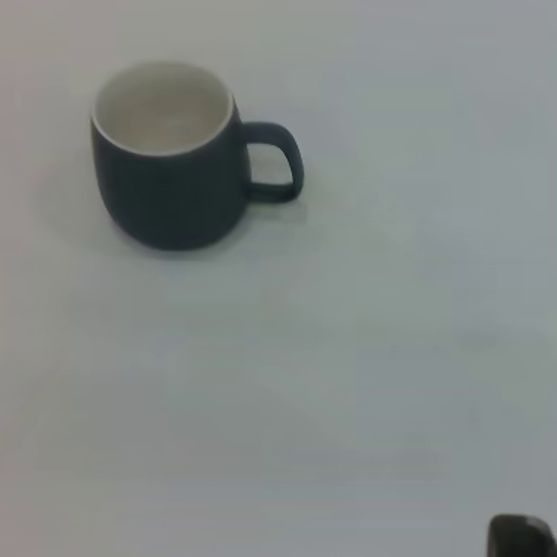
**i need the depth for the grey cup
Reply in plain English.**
Approximately 20.2 inches.

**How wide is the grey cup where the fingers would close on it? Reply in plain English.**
Looks like 4.0 inches.

